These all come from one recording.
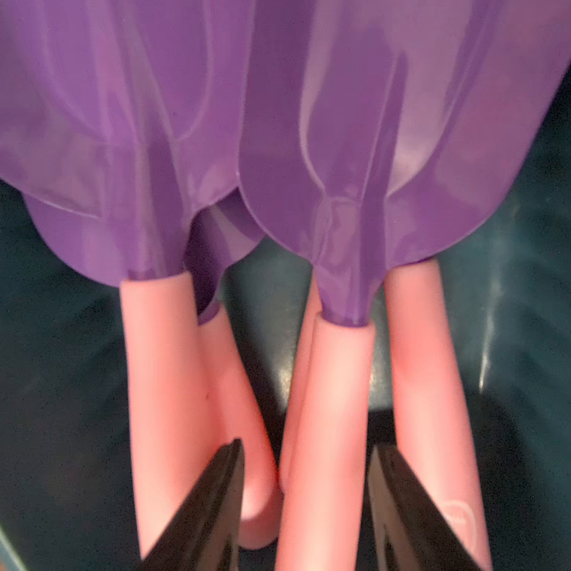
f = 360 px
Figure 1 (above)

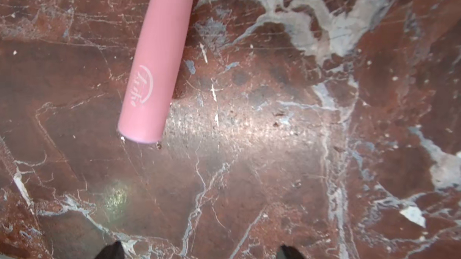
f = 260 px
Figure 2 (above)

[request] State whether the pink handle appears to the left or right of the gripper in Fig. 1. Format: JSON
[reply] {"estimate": "right"}
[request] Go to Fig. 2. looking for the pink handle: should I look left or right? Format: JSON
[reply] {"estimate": "left"}
